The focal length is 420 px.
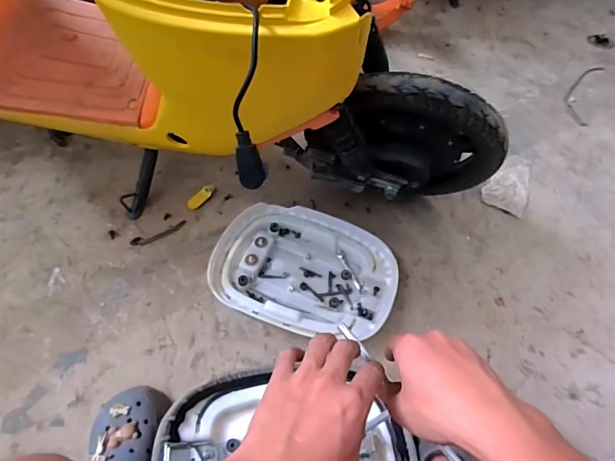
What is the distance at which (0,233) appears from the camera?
866 mm

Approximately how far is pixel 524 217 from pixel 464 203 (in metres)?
0.139

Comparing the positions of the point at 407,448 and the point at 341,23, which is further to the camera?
the point at 407,448

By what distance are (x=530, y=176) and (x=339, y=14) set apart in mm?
817

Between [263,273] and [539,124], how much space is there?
2.850 feet

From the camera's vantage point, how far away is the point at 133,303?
0.797m

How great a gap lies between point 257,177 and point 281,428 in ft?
0.997

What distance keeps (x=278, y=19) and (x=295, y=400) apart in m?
0.355

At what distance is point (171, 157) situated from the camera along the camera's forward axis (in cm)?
100.2

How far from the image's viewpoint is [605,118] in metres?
1.180

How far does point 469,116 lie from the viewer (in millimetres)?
650

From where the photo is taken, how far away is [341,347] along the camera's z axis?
0.334 meters

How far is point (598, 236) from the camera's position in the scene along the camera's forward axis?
37.26 inches

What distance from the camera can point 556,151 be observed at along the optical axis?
3.575 ft

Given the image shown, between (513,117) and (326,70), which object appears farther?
(513,117)

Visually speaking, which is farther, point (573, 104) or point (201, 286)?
point (573, 104)

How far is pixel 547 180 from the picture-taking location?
103.1 cm

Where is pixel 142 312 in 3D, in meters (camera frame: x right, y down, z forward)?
(-0.310, 0.154, 0.788)

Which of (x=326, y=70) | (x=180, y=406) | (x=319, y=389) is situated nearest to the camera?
(x=319, y=389)

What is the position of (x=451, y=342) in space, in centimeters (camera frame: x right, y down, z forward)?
(11.4, 8.9, 33.3)

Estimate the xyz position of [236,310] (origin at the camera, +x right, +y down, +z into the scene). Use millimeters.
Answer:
(-133, 150, 782)

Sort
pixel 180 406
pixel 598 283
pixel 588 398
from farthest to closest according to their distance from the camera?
pixel 598 283, pixel 588 398, pixel 180 406

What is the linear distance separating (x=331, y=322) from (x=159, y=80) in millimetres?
492
